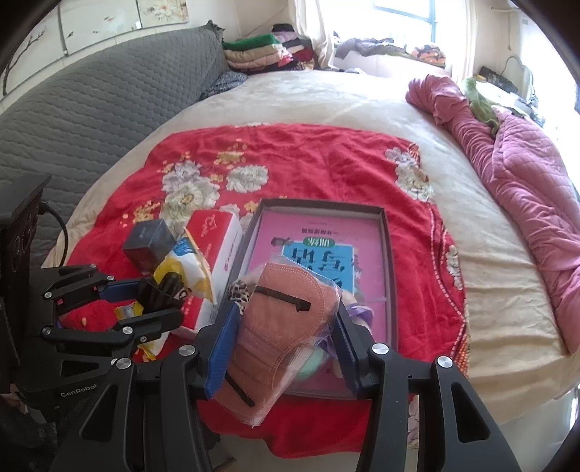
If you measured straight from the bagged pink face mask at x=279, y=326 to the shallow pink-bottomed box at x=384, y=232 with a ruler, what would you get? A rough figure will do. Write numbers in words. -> three hundred five millimetres
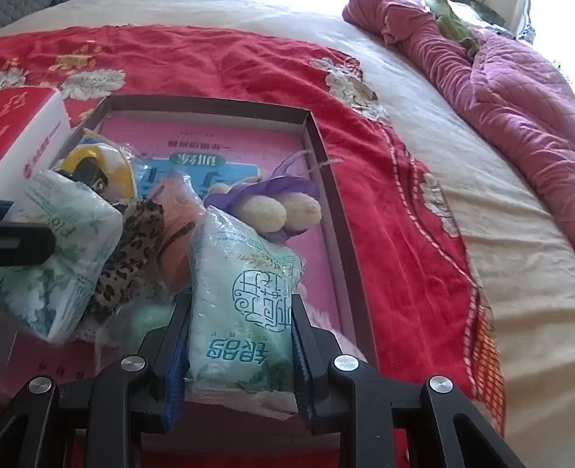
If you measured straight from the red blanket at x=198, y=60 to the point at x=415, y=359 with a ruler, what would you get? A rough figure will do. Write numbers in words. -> five hundred millimetres
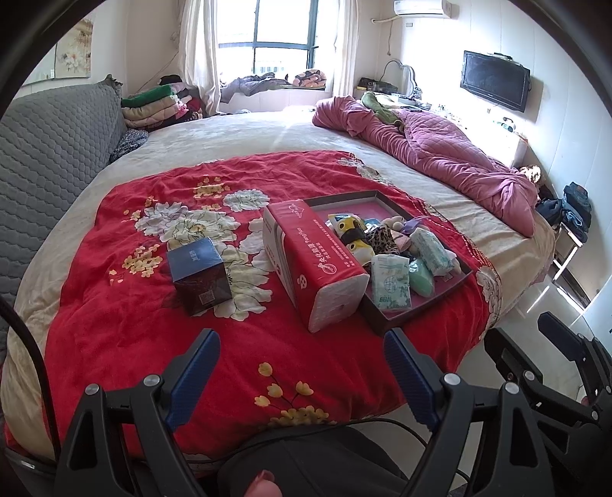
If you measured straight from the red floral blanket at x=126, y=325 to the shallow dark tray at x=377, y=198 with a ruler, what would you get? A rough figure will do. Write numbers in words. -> five hundred eighty-three millimetres
